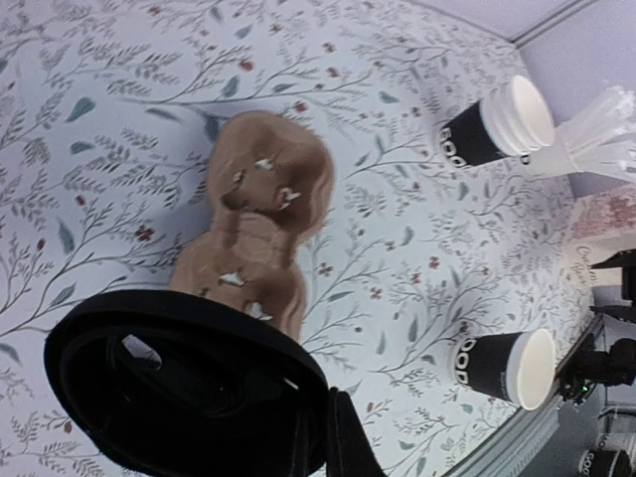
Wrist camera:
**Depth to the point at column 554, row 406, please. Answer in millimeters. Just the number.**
473

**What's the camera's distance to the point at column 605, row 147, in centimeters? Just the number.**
35.2

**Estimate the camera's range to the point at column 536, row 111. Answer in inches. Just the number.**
12.4

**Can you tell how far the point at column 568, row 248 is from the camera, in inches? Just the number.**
21.0

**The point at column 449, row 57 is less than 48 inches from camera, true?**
Yes

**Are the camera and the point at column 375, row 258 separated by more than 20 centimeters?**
Yes

